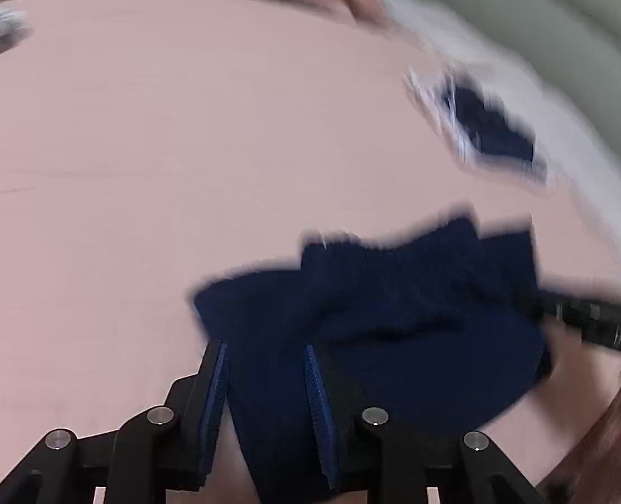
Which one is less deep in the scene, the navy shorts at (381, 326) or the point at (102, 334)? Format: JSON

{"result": "point at (102, 334)"}

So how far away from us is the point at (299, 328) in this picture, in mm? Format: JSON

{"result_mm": 158}

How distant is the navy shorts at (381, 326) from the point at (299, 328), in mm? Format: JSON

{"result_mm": 45}

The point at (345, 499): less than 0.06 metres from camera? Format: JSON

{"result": false}

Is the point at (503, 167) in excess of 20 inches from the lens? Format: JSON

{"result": false}

